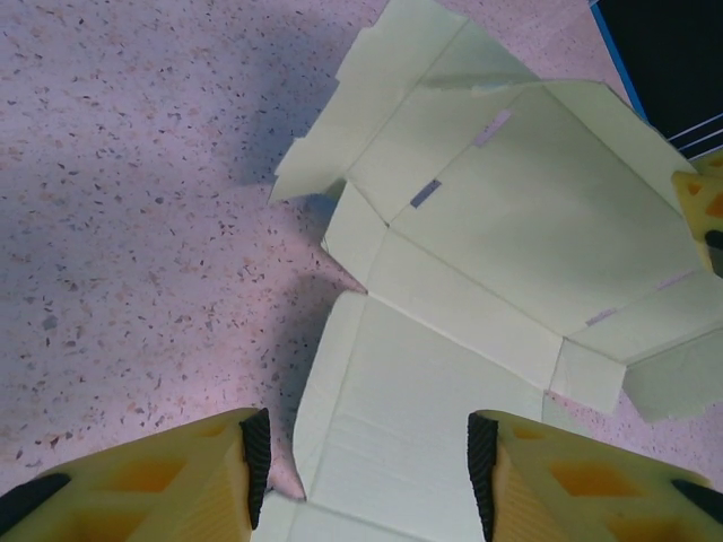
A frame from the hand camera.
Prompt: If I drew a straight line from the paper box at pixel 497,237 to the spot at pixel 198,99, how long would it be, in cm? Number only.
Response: 16.6

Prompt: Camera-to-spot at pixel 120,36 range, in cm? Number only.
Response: 19.7

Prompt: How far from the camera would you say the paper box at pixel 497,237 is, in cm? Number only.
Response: 23.6

